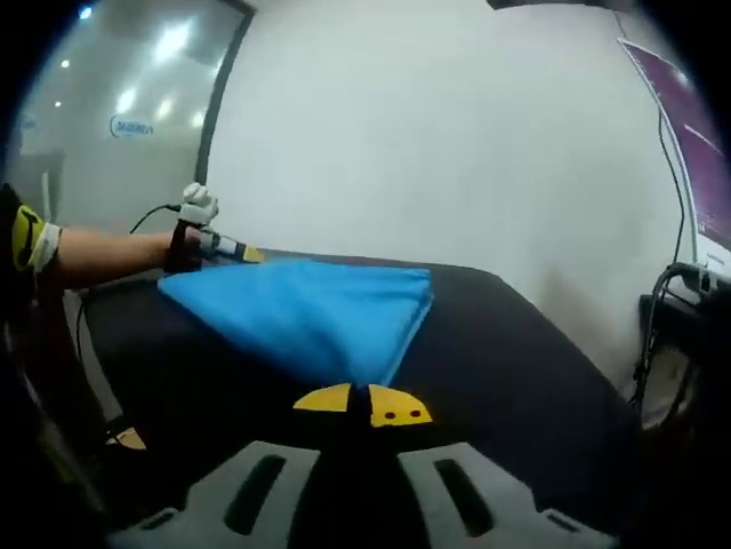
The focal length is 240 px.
point (417, 413) distance from viewpoint: 8.3 cm
depth to point (380, 170): 69.9 cm
point (449, 340) z-depth: 20.8 cm
range to point (369, 145): 69.3 cm
point (479, 355) distance to camera: 18.0 cm
